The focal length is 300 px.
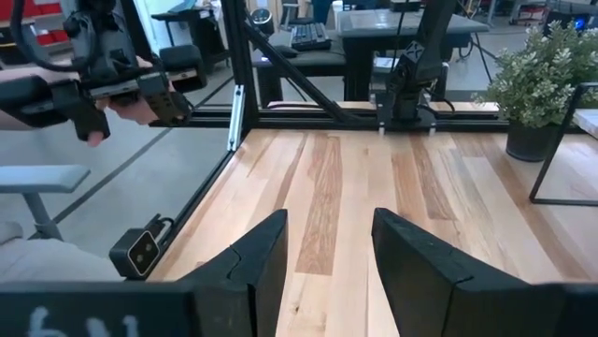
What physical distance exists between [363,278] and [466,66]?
4.156 meters

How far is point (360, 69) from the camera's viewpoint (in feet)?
3.377

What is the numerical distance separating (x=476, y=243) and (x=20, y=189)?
3.230 feet

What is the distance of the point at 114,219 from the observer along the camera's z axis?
5.783ft

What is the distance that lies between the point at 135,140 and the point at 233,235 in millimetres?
2616

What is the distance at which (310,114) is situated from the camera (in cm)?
74.6

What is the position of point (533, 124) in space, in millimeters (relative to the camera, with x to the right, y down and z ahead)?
(357, -71, 463)

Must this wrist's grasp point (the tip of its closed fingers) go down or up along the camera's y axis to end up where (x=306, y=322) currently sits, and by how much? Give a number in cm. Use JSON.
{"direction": "down", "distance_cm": 14.3}

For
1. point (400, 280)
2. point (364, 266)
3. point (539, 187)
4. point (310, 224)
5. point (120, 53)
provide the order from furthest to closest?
point (539, 187) → point (310, 224) → point (364, 266) → point (120, 53) → point (400, 280)

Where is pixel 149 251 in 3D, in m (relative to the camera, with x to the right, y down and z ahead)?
(-0.194, 0.103, 0.382)

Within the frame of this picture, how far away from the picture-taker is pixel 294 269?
380 millimetres

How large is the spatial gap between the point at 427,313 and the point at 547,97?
0.515m

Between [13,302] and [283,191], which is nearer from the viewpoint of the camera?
[13,302]

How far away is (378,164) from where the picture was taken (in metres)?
0.572

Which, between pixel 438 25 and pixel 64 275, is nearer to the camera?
pixel 438 25

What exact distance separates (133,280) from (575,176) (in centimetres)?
68.9

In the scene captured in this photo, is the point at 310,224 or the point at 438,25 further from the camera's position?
the point at 438,25

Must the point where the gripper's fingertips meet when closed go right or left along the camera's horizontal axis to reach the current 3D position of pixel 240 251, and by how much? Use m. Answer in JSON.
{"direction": "left", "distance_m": 0.025}

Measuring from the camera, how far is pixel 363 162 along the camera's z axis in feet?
1.908

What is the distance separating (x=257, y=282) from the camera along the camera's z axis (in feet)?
0.205

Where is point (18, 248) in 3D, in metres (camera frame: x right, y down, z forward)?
(-0.635, 0.175, 0.671)

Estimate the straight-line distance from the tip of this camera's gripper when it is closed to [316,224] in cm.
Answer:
34.3

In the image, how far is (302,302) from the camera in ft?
1.112

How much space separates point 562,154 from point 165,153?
7.999 feet

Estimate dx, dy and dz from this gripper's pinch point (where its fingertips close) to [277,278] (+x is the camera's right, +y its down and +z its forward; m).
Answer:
(-0.017, 0.011, -0.026)

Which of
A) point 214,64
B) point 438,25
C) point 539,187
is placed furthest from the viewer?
point 214,64

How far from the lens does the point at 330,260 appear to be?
388 millimetres
